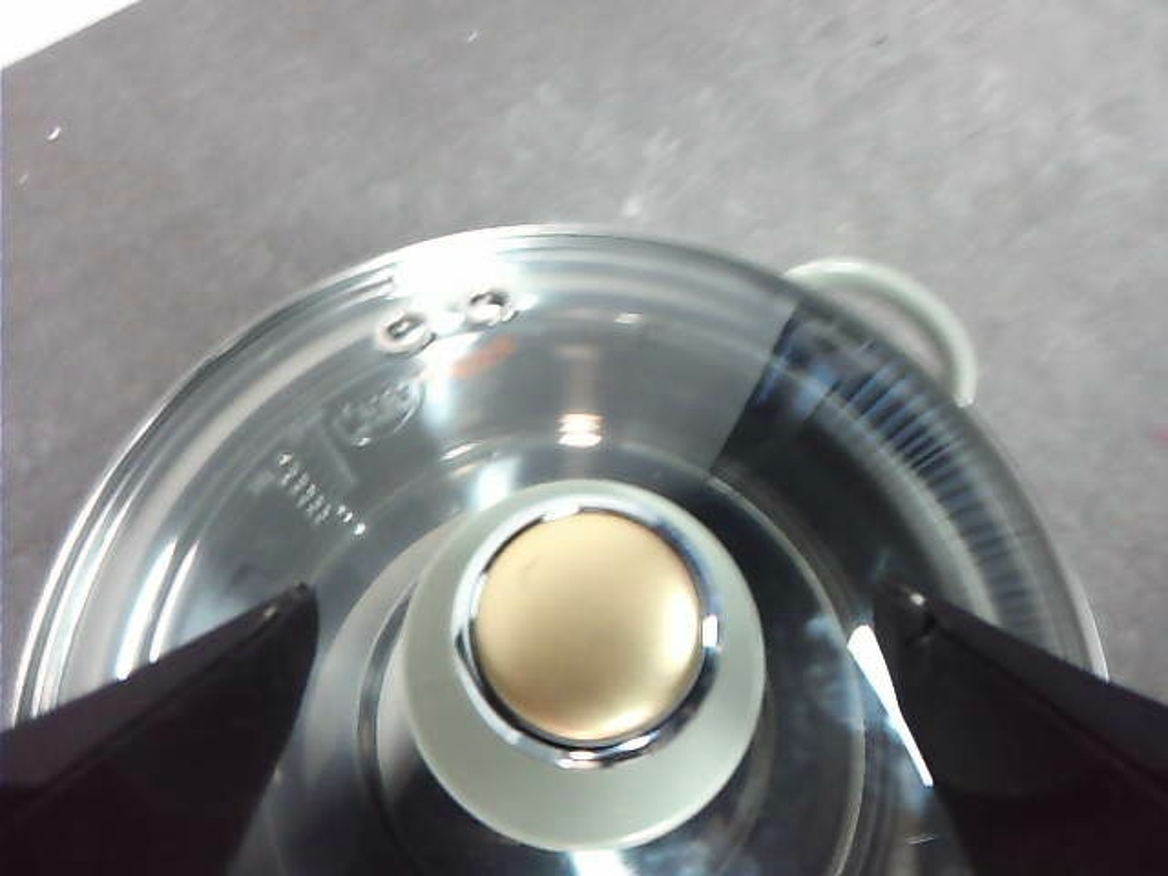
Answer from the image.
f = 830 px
From the lens, the knob is about 0.139 metres away.
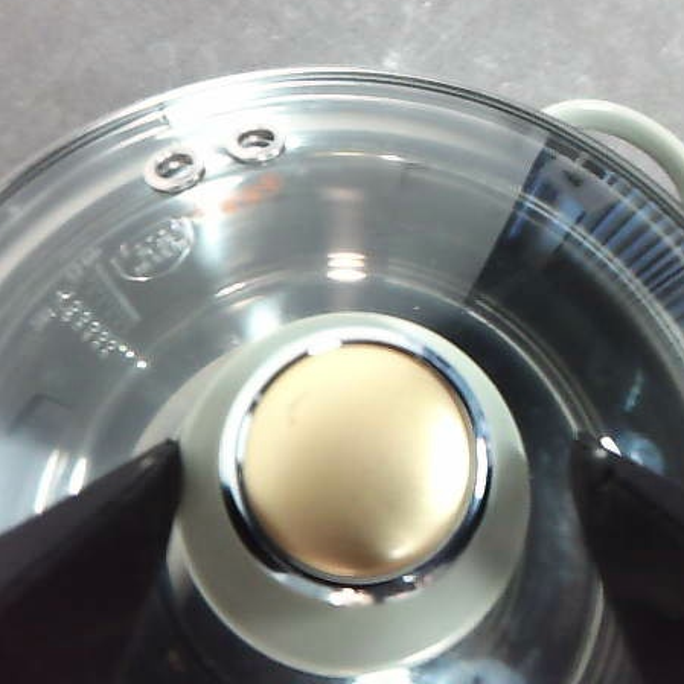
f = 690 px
From the lens, the knob is about 0.114 metres away.
